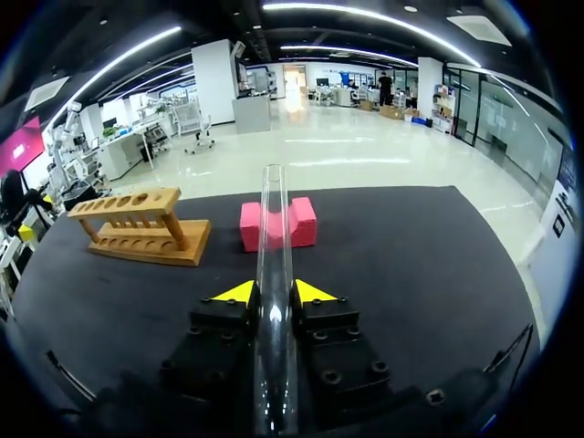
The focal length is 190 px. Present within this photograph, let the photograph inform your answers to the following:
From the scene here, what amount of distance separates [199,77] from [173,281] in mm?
5296

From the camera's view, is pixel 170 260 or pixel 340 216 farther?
pixel 340 216

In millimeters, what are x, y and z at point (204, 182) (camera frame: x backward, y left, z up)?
(-2043, 852, 335)

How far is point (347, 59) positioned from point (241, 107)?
15.295ft

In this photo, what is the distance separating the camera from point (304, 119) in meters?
4.003

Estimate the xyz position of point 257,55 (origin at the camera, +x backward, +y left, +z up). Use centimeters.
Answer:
(-455.4, 71.9, 497.2)

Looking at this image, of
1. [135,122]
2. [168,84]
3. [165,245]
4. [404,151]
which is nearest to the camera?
[165,245]

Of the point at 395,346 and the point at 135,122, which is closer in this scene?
the point at 395,346

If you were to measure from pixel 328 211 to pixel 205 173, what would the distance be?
88.66 inches

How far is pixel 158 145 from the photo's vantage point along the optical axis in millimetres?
3361

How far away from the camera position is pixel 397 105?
441.9cm

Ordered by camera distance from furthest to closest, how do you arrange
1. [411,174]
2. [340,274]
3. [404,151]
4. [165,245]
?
1. [404,151]
2. [411,174]
3. [165,245]
4. [340,274]

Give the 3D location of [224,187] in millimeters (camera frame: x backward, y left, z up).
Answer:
(-1922, 572, 259)

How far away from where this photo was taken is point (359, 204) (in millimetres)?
274

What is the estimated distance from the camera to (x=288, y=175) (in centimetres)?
205.0

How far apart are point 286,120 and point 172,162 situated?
2.606 meters

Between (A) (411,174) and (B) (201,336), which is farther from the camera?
(A) (411,174)

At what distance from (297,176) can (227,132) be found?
2.553m

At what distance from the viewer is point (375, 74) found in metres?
4.888

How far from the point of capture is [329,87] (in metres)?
5.273

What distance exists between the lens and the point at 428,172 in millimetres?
1992

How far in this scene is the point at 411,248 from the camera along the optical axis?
0.197m

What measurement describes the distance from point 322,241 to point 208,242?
140mm
